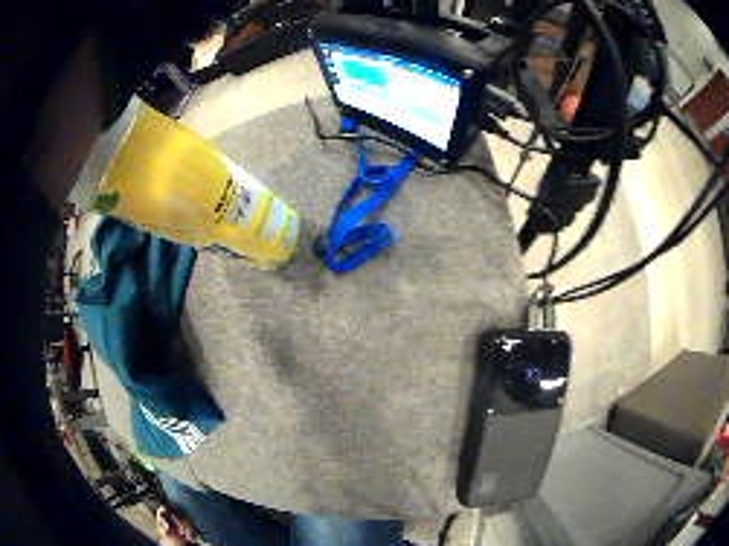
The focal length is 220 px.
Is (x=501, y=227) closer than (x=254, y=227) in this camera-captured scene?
No

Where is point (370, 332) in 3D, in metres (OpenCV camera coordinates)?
(0.004, 0.044, 0.158)

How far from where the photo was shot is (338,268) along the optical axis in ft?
0.521

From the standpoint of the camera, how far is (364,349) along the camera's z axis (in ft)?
0.513

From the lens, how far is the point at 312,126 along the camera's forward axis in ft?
0.646

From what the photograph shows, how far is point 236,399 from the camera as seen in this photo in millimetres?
169

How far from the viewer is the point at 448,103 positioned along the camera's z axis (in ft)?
0.335

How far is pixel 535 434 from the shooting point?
0.317 ft

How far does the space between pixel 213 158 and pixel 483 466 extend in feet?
0.742

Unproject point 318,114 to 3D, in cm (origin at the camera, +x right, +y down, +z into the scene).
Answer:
(-5.3, -16.5, 19.8)

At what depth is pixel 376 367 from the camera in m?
0.153

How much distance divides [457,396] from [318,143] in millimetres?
249

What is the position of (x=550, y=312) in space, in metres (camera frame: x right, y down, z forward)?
(0.134, 0.028, 0.123)

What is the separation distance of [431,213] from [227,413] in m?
0.259

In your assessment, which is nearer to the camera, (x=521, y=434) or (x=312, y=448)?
(x=521, y=434)

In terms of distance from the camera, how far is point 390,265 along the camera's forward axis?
0.533 feet

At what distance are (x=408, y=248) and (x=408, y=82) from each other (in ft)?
0.375

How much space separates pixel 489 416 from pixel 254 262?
0.184 metres

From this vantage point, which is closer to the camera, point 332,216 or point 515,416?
point 515,416

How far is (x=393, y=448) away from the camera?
139 millimetres

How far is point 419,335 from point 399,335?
0.015 metres
